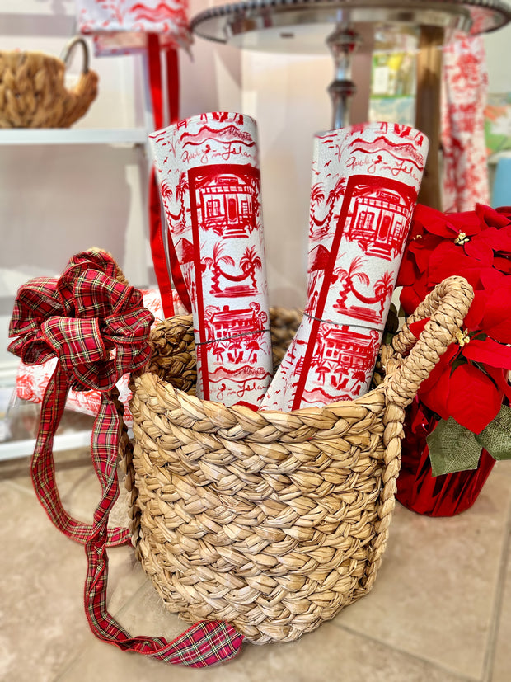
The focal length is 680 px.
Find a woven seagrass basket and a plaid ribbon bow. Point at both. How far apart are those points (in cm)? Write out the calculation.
Woven seagrass basket: at (270, 482), depth ≈ 73.7 cm
Plaid ribbon bow: at (98, 362), depth ≈ 76.6 cm
Offset across the image ≈ 23.2 cm
Depth offset = 76.6 - 73.7 = 2.9 cm
Straight-line distance = √(offset across the image² + depth offset²) = √(23.2² + 2.9²) = 23.4 cm
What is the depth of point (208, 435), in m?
0.734
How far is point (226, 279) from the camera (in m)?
0.869
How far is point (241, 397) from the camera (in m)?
0.910
